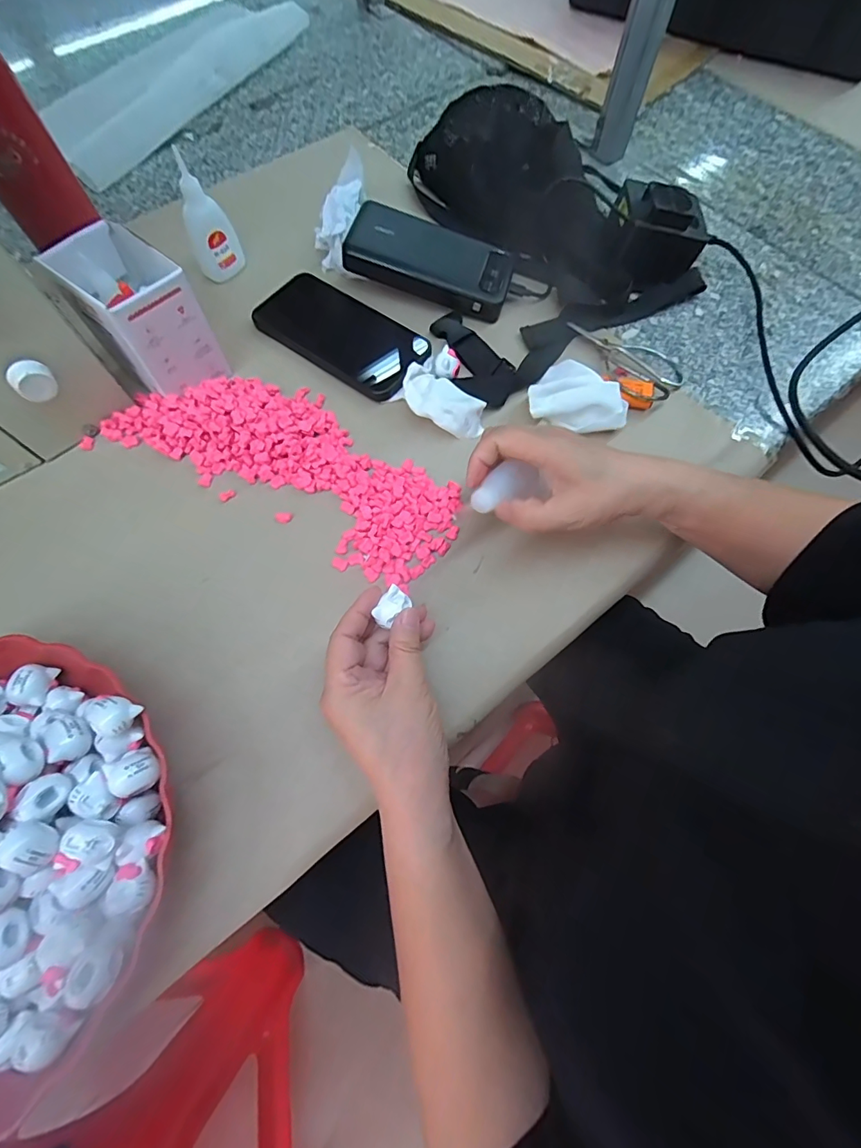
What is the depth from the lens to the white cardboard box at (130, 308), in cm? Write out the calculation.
Opposite edges: (77, 231), (197, 384)
Actual size across the view ≈ 15.5 cm
Apparent size = √((197 − 77)² + (384 − 231)²) = 194 px
Focal length ≈ 460 px
Depth = focal length × actual size / apparent size = 460 × 15.5 / 194 = 36.8 cm
